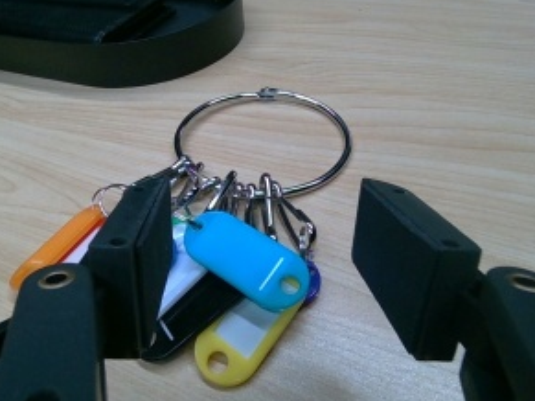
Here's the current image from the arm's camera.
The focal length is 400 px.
(1) Compute the depth of the blue tag @ (252, 262) in camera coordinates.
A) 8 cm
B) 13 cm
Solution: B
(2) Give me the width of the blue tag @ (252, 262), please.
A) 1 cm
B) 2 cm
Solution: B
(3) What size is the blue tag @ (252, 262) along its longest edge?
A) 9 cm
B) 2 cm
C) 5 cm
D) 17 cm
Solution: C
